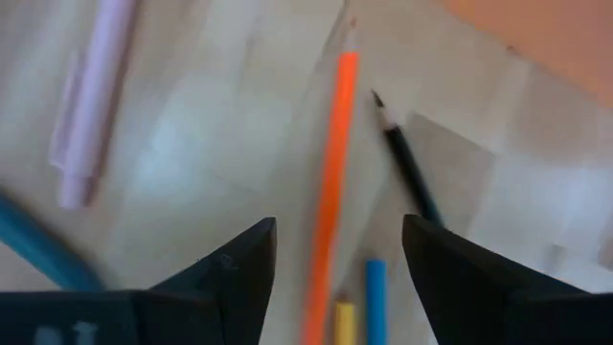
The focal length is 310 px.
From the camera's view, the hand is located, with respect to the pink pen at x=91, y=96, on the right.
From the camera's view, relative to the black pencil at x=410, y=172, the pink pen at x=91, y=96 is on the left.
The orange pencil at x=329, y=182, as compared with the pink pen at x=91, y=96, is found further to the right in the image.
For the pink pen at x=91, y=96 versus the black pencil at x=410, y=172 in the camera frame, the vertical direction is up.
